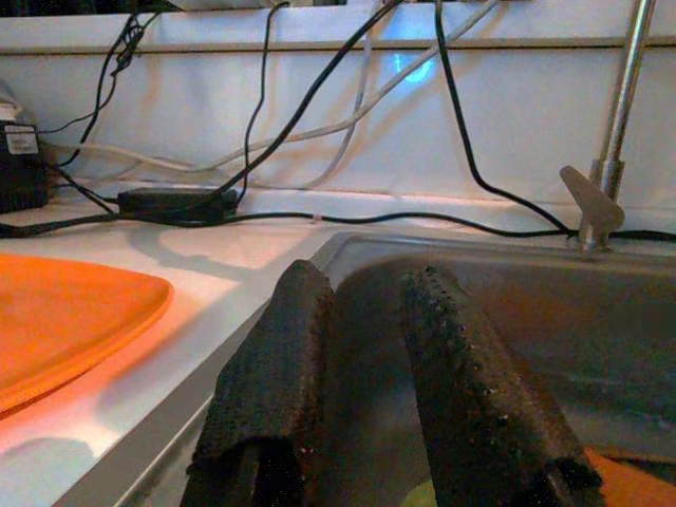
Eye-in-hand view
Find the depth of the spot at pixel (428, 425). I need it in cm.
Looks like 7.8 cm.
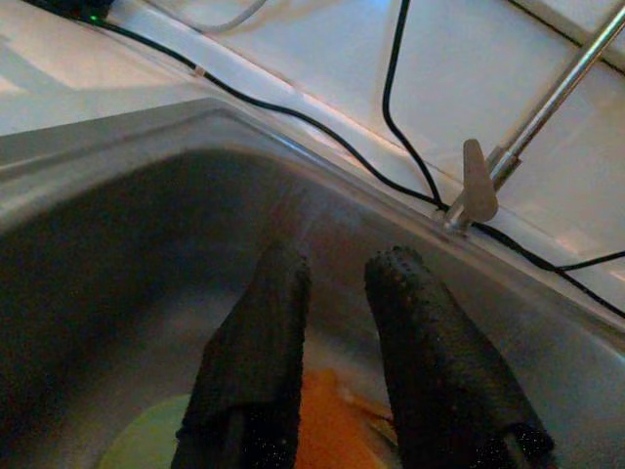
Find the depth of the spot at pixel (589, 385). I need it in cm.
Looks like 35.7 cm.
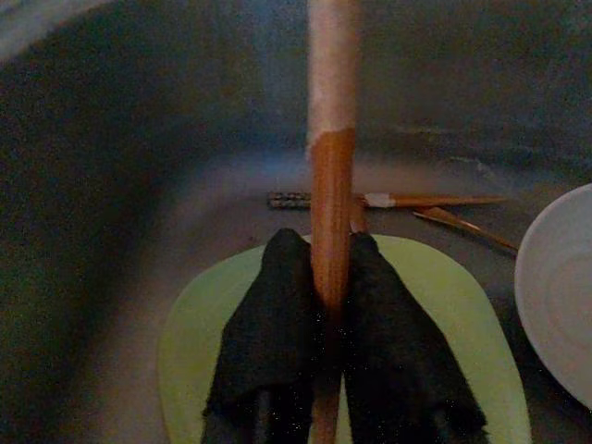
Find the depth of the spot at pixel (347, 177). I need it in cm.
Looks like 7.0 cm.
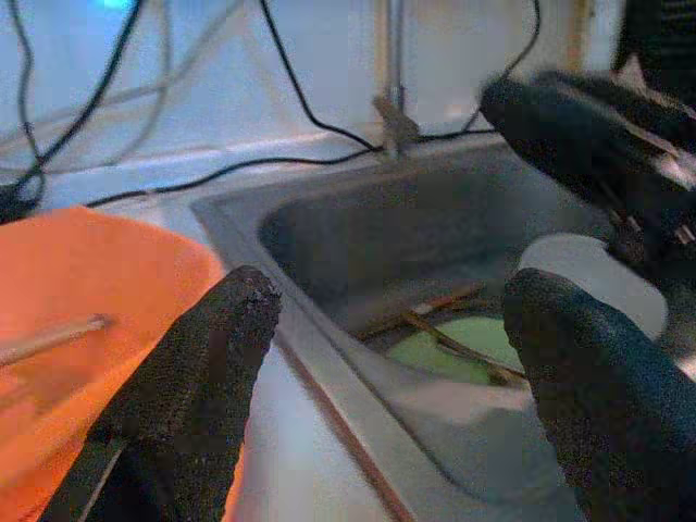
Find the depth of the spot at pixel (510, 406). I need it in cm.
Looks like 18.3 cm.
